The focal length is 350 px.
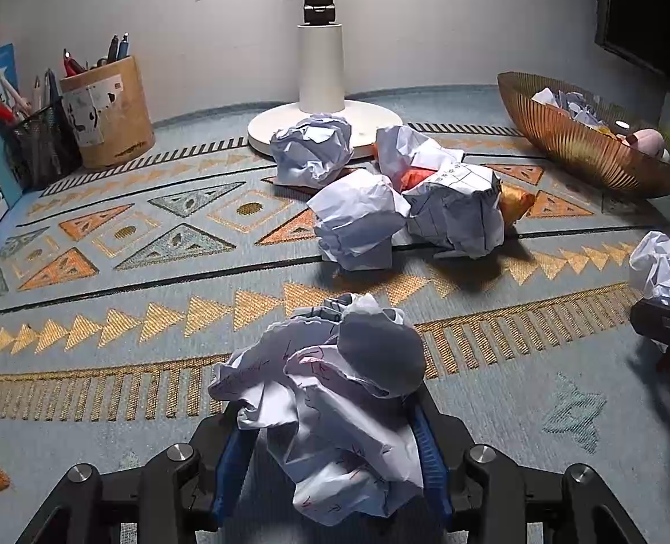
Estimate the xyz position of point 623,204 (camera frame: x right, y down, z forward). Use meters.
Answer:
(0.302, -0.077, 0.273)

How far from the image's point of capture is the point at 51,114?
0.953 feet

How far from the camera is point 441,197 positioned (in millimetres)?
180

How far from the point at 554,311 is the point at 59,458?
27.2 centimetres

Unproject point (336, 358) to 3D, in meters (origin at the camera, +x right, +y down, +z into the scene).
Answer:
(0.000, 0.023, 0.090)

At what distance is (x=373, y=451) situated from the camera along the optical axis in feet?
0.26

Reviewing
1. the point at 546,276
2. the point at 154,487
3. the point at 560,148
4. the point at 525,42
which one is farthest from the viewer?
the point at 525,42

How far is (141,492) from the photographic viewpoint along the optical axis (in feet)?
0.18

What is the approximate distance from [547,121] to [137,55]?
1.508 ft

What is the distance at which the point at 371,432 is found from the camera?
8.1cm

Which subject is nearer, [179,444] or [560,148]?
[179,444]

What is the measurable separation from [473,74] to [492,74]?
3.4 cm

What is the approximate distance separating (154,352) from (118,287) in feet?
0.21

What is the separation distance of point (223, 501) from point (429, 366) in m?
0.11

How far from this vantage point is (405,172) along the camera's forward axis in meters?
0.21

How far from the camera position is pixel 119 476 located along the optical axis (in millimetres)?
64

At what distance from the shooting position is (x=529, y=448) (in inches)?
4.66

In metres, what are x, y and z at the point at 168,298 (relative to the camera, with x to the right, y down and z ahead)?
(-0.095, 0.014, 0.185)

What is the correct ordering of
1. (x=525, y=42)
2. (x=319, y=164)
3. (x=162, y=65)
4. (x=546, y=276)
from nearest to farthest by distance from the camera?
1. (x=546, y=276)
2. (x=319, y=164)
3. (x=162, y=65)
4. (x=525, y=42)

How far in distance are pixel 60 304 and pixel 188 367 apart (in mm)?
120

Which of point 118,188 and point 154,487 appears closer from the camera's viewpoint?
point 154,487

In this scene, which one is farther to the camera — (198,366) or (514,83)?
(514,83)

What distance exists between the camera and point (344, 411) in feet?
0.27
